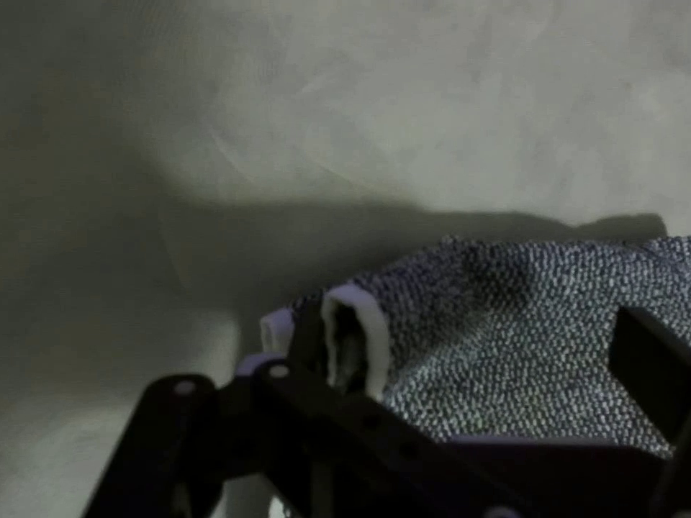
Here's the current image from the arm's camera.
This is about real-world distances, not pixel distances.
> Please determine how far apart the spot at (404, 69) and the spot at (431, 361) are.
12 cm.
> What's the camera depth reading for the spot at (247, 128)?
19 cm.
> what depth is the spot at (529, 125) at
23 cm.
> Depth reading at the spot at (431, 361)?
18 cm.
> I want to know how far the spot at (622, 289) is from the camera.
21 cm.
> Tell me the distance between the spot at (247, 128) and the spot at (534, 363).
14 cm.
